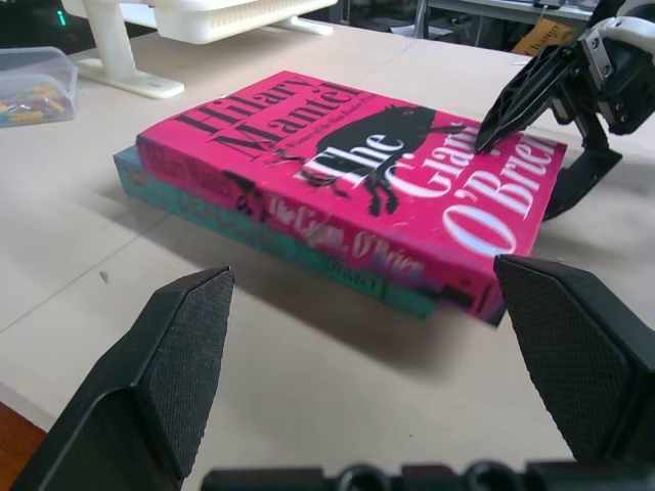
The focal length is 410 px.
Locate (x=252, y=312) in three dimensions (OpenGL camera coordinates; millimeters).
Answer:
(-40, -34, -211)

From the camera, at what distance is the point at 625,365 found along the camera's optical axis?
0.059m

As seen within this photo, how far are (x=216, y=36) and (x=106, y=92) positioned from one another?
13.8cm

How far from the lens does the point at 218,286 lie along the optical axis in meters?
0.091

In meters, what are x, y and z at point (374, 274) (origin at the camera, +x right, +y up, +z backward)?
(0.024, -0.014, -0.208)

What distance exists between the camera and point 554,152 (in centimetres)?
25.2

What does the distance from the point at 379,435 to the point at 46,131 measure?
389 mm

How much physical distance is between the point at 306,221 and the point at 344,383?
0.083 metres

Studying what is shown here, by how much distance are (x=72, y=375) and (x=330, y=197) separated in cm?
14.8

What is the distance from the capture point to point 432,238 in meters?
0.190

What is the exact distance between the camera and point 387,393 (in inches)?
7.24

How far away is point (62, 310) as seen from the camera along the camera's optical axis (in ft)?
0.686

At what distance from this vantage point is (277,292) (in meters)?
0.221

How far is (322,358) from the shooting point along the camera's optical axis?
19.5 centimetres

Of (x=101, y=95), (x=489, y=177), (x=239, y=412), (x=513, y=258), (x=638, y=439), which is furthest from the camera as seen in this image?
(x=101, y=95)

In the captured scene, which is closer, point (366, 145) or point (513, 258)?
point (513, 258)

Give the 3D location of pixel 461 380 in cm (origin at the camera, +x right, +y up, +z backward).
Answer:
(6.3, -6.3, -19.0)

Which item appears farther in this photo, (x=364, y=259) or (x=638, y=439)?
(x=364, y=259)

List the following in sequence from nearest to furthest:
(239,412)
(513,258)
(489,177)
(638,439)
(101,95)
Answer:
(638,439) < (513,258) < (239,412) < (489,177) < (101,95)

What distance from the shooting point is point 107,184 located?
29.7cm

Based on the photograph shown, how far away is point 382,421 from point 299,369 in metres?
0.044

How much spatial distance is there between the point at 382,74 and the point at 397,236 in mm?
411

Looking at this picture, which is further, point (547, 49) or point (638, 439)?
point (547, 49)
